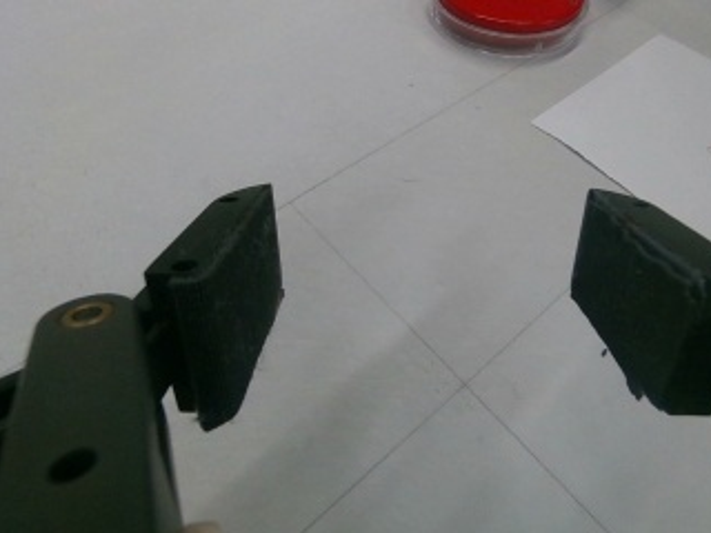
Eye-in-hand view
- In three-dimensional space, how far apart are the point at (x=214, y=27) and the point at (x=696, y=225)? Round it. Use a full sentence.
- The vector from the point at (x=214, y=27) to the point at (x=696, y=225) has a length of 0.24 metres.
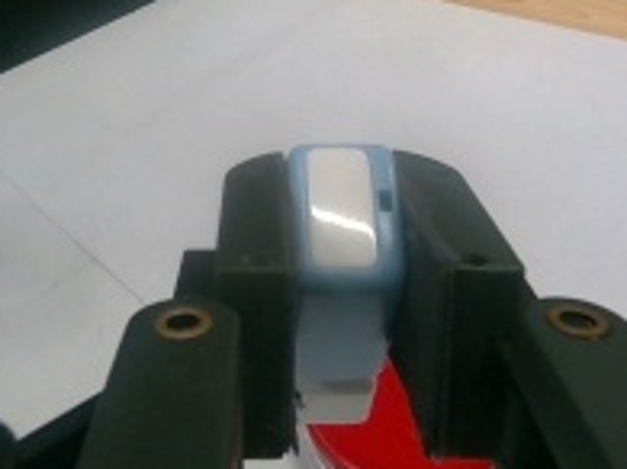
- In three-dimensional space, how far apart are the dish @ (x=393, y=451) and the point at (x=516, y=451)? Round it. Use a full sentence.
- The vector from the dish @ (x=393, y=451) to the point at (x=516, y=451) has a length of 0.14 metres.
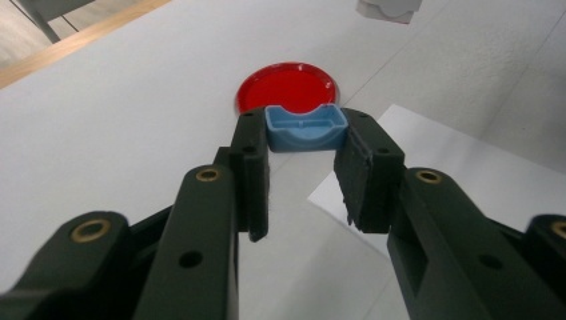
- In three-dimensional space, how far apart are the small blue cap @ (x=305, y=128) and the point at (x=36, y=227)? Round it. Use a full sentence.
- The vector from the small blue cap @ (x=305, y=128) to the point at (x=36, y=227) has a length of 0.21 metres.
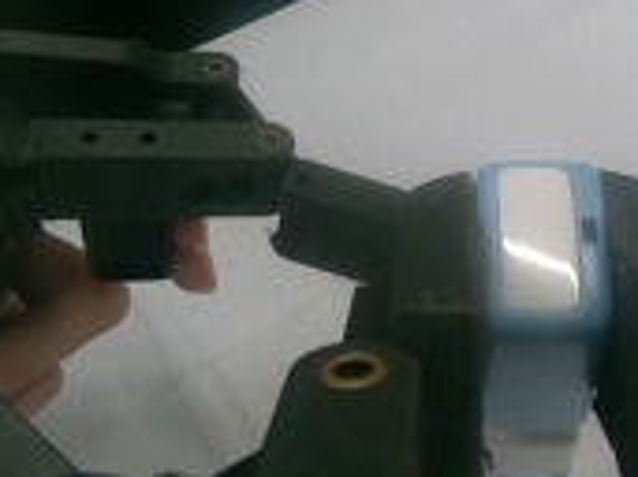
- In three-dimensional space, how far apart are the small white stamp block @ (x=539, y=311) and the point at (x=624, y=322)? Round it. Use a full sentence.
- The vector from the small white stamp block @ (x=539, y=311) to the point at (x=624, y=322) has a length of 0.01 metres.
